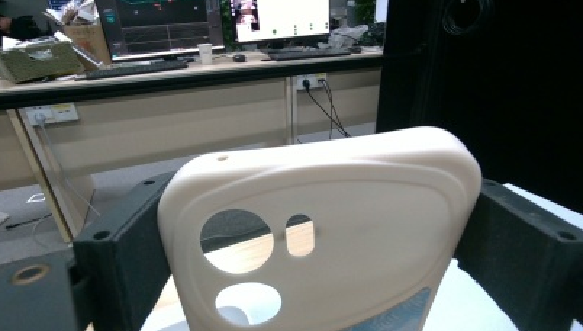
cream phone case pixel: 322,237
